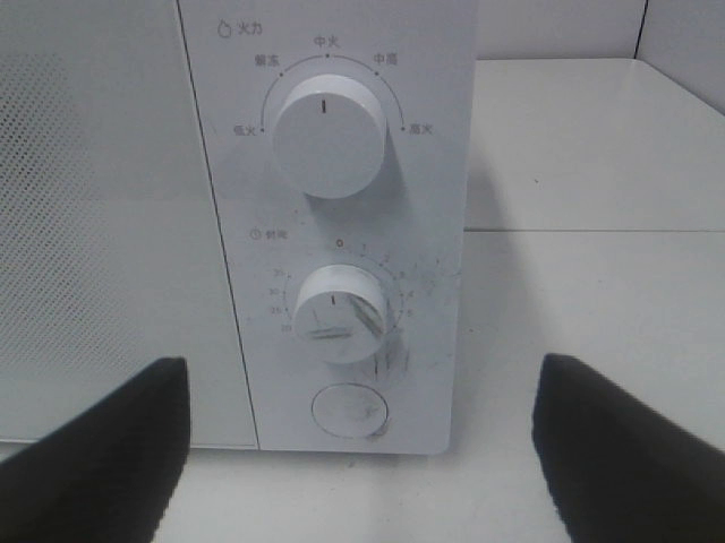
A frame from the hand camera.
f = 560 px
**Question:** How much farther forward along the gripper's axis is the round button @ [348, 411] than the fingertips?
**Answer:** 11.7 centimetres.

